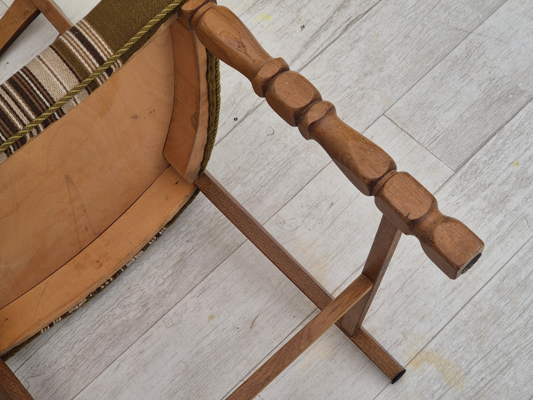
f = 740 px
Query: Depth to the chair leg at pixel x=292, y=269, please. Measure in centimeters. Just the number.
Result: 90.7
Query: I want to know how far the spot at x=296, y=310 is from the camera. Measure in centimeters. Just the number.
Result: 95.9
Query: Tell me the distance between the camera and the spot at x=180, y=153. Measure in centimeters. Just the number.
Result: 86.4
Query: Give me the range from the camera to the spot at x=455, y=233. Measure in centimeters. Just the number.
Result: 59.7
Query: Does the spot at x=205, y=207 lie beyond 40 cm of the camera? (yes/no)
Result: yes
